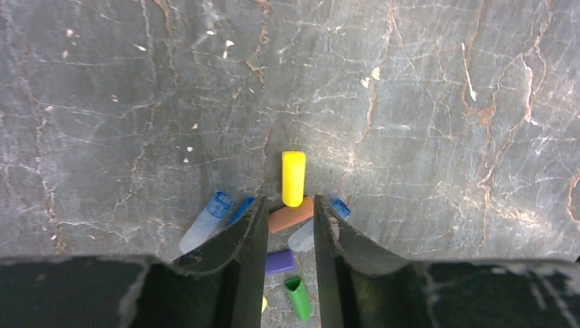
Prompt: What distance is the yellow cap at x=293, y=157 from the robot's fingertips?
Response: The fingertips are 26 mm from the yellow cap at x=293, y=157.

